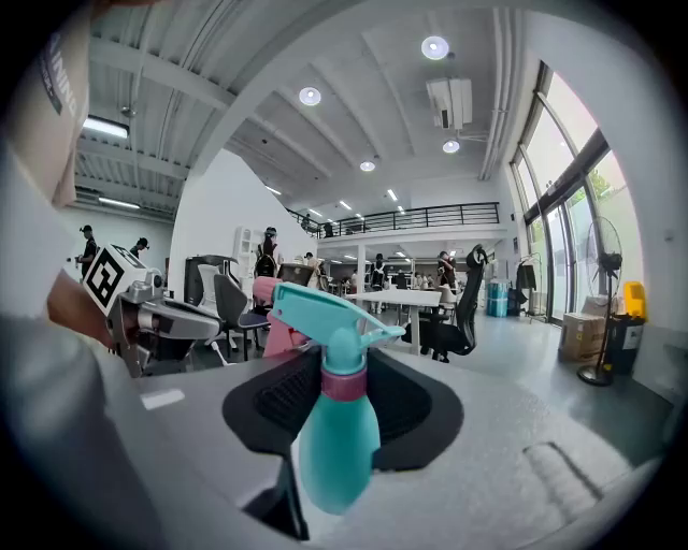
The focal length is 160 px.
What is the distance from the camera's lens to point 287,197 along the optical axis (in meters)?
8.330

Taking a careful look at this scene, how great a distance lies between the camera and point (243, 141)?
4.662 m

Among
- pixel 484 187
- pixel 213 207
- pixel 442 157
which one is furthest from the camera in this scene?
pixel 442 157

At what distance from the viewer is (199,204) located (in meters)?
2.426

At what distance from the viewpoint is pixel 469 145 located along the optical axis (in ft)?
12.015

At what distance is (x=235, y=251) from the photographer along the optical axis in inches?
122.67

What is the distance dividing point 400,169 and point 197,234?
271.38 inches

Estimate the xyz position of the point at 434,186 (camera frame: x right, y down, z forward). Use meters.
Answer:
(3.378, -3.200, 5.269)

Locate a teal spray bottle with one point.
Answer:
(339, 430)

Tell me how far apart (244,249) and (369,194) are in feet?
18.802

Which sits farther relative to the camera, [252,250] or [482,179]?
[482,179]

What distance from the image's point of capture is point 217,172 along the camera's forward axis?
267.3 cm

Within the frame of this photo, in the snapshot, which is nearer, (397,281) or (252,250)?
(252,250)

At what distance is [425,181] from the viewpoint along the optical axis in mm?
5459

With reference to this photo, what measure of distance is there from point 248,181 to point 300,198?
5140mm

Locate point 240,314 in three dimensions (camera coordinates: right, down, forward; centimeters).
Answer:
(-79.0, 32.6, 107.6)

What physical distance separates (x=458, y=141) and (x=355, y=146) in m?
3.723

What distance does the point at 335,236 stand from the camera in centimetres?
716.3
